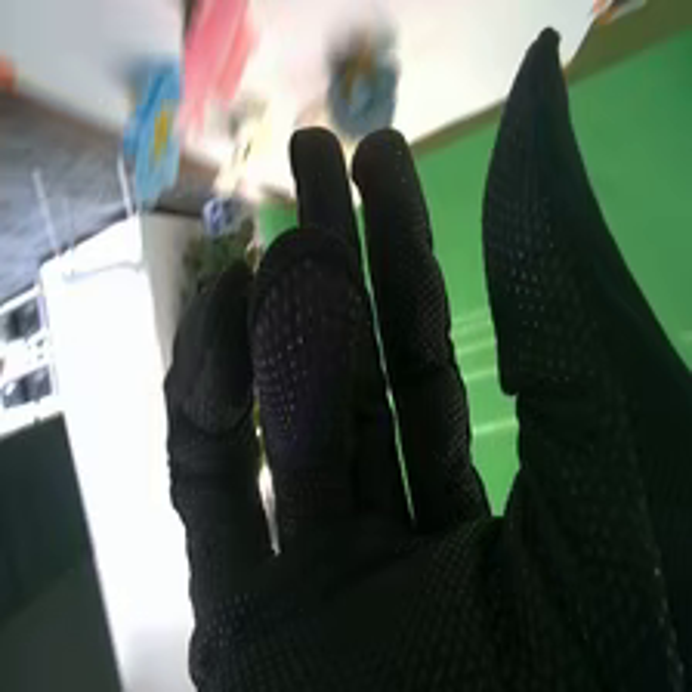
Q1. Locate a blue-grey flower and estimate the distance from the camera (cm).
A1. (362,84), 23.7 centimeters

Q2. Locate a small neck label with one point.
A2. I can't see the small neck label here.

